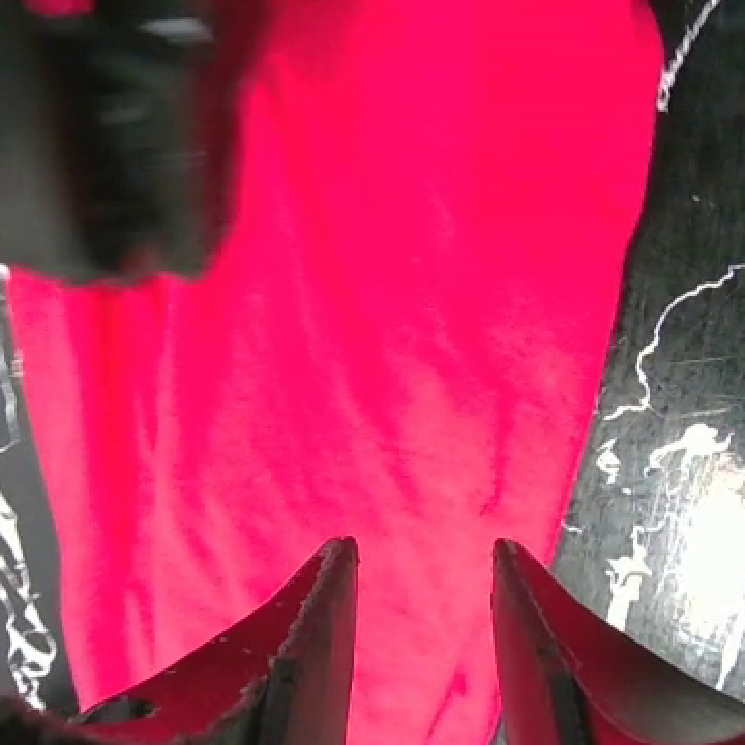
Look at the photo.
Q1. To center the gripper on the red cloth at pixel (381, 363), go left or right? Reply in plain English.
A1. Going by the photo, left.

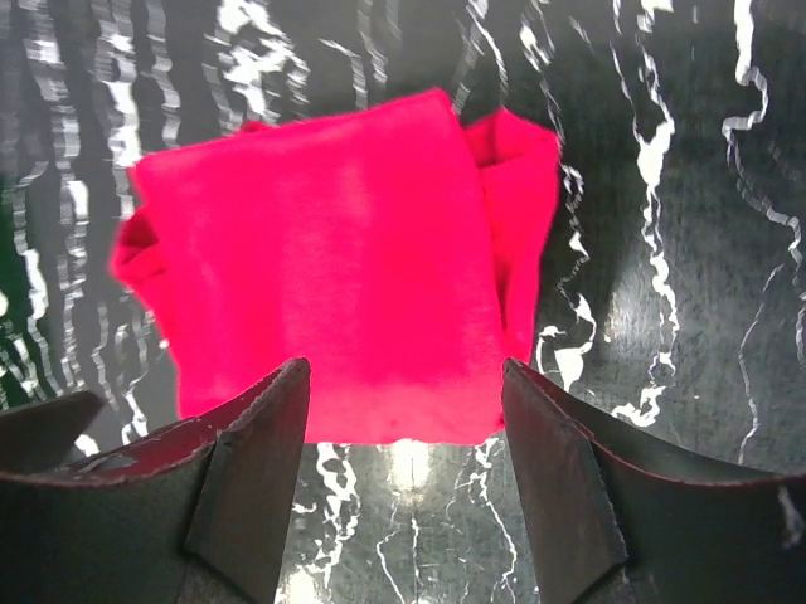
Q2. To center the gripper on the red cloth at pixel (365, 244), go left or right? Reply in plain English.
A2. Going by the photo, left.

